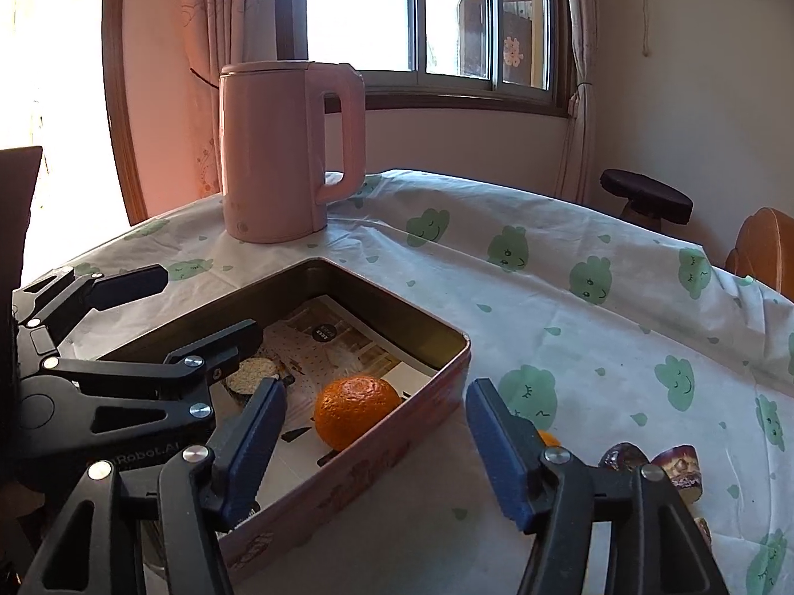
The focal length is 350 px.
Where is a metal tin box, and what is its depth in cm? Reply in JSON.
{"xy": [426, 339], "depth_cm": 22.4}
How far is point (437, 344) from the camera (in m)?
0.22
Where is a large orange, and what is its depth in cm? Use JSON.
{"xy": [356, 410], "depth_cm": 16.6}
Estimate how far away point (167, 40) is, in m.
0.67
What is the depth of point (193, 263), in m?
0.37
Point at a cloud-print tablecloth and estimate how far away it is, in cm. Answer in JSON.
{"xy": [569, 299], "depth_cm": 29.6}
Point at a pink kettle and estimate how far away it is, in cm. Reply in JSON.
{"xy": [287, 151], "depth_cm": 36.0}
